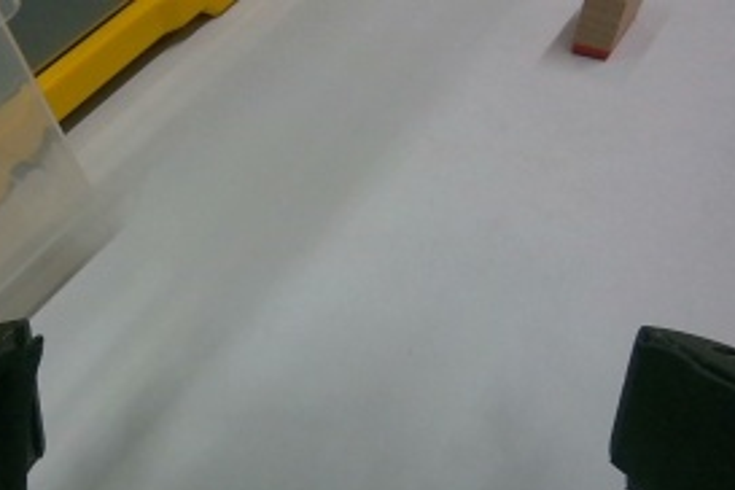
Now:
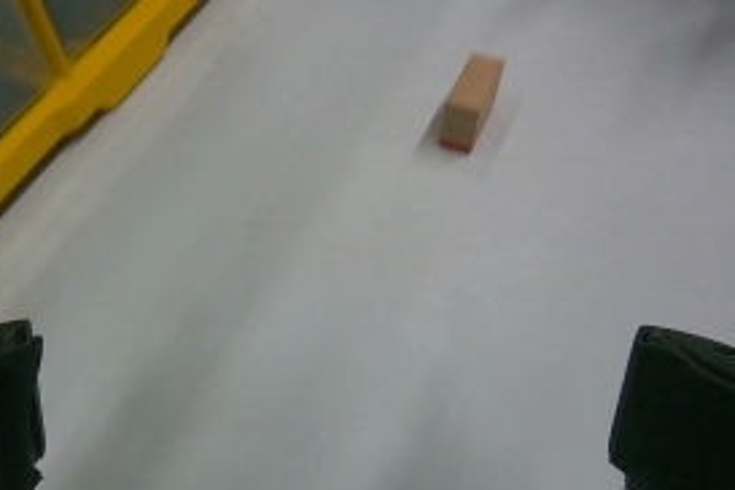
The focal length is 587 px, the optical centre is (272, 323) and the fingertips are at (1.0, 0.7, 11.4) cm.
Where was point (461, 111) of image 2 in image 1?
[599, 16]
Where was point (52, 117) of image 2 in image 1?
[157, 8]
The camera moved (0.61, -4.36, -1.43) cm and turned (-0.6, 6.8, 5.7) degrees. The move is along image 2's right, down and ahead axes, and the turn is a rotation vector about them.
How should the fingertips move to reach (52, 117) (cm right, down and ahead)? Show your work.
Match in image 1: (157, 8)
Lens distortion: small
Without the rotation = (157, 8) rotated by (0.6, -6.8, -5.7) degrees = (49, 6)
Shift in y = 6 − 117 = -111 px
Pixels from centre = 6 − 323 = -317 px
Depth = (focal length × move down − pixels from centre × move ahead) / shift = (587 × (-4.36) − (-317) × (-1.43)) / (-111) = (-2559.32 − 453.31) / (-111) = -3012.63 / (-111) = 27.1 cm
Right of the camera = (x − centre x) × depth / focal length = (52 − 272) × 27.1 / 587 = -10.2 cm
Down from the camera = (y − centre y) × depth / focal length = (117 − 323) × 27.1 / 587 = -9.5 cm
Offset = (right, down, depth) − fingertips = (-10.2, -9.5, 27.1) − (1.0, 0.7, 11.4) = (-11.2, -10.2, 15.7) cm
Between the fingers? no
